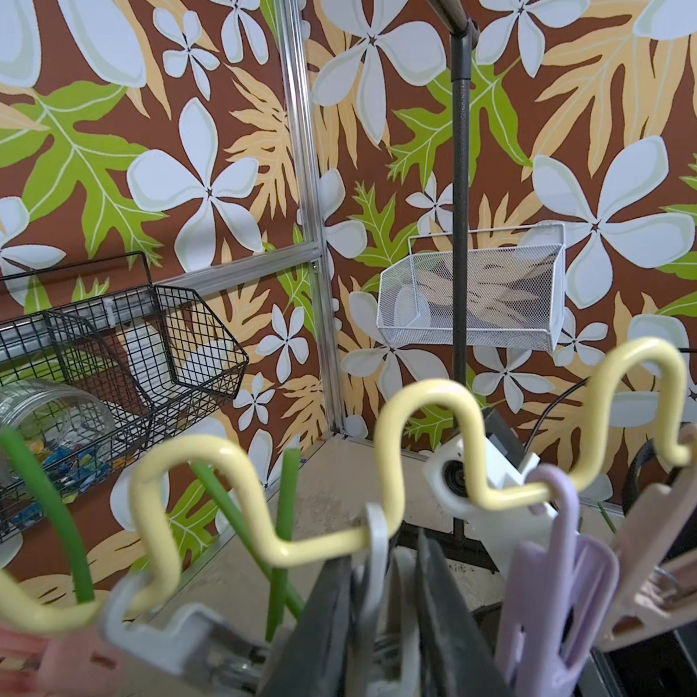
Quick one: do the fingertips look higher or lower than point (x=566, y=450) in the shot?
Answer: lower
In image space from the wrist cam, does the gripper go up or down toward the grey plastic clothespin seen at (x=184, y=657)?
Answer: down
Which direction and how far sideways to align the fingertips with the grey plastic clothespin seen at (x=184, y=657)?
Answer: 46 mm left
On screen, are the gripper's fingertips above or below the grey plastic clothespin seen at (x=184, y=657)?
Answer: above
